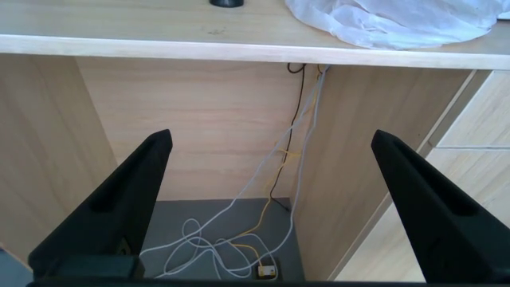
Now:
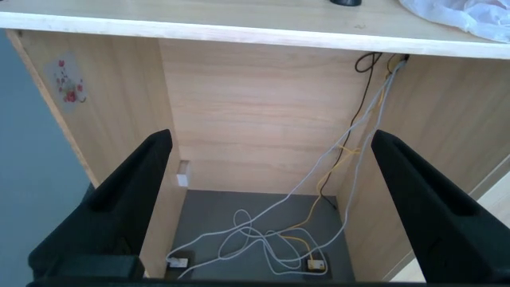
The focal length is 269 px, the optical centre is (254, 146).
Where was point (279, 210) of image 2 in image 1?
[229, 217]
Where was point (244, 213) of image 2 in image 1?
[194, 222]
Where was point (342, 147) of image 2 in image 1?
[283, 149]
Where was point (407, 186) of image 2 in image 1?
on the gripper
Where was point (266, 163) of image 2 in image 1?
[212, 169]
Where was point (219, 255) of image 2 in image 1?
[165, 270]
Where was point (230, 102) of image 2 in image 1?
[162, 109]
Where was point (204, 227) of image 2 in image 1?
[150, 240]
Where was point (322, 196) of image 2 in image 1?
[272, 199]
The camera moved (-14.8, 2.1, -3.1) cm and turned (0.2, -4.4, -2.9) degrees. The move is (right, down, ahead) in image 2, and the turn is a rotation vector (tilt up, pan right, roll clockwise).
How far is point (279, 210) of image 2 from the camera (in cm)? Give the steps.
Same point in image 1: (229, 217)
Lens distortion: small
Without the rotation = (229, 217) rotated by (-0.2, 4.4, 2.9) degrees = (246, 217)
Shift in x = 246 − 279 = -33 px
Pixels from centre = 246 − 254 = -8 px
Depth = (focal length × move right − pixels from centre × move ahead) / shift = (269 × (-14.8) − (-8) × (-3.1)) / (-33) = (-3981.2 − 24.8) / (-33) = -4006 / (-33) = 121.4 cm
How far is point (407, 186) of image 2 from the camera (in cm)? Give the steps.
Same point in image 1: it moves with the camera, so can't triangulate
Depth ≈ 10.5 cm
